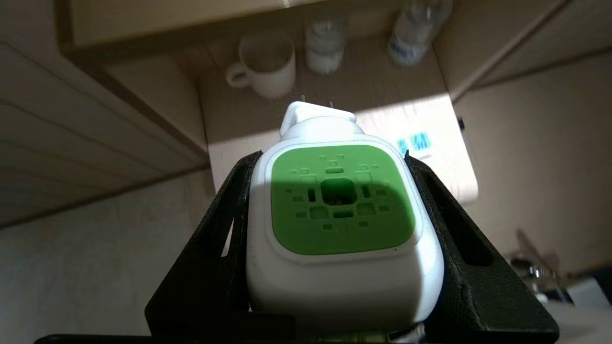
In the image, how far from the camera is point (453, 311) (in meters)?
0.069

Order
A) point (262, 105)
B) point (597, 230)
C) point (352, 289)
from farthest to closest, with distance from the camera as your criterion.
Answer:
1. point (597, 230)
2. point (262, 105)
3. point (352, 289)

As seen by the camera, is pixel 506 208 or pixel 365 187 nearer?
pixel 365 187

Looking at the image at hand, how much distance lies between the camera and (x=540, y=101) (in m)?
1.484

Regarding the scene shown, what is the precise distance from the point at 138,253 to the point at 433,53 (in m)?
1.373

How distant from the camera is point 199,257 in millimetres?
75

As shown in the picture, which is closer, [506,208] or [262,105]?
[262,105]

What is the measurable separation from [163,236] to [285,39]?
1.129 meters

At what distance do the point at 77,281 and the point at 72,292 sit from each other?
47mm

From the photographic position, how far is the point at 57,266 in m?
1.362

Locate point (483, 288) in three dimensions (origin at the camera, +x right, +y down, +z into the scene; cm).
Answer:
(3.8, 2.5, 6.7)

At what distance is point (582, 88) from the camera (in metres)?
1.476

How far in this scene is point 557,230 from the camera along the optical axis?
4.329 feet

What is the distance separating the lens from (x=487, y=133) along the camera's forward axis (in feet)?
4.808

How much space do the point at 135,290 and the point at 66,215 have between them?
0.473 meters

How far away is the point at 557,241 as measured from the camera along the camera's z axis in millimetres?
1310

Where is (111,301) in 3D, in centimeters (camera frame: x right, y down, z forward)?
(-84.5, 53.9, 131.6)

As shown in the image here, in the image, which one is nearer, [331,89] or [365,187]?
[365,187]

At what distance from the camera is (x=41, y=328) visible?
130.9 cm

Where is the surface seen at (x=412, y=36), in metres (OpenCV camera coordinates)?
(0.180, -0.241, 0.528)

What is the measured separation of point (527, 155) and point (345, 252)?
1.687 meters

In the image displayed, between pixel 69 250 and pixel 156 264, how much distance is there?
0.420 meters

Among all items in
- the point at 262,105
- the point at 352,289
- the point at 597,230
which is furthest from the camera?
the point at 597,230
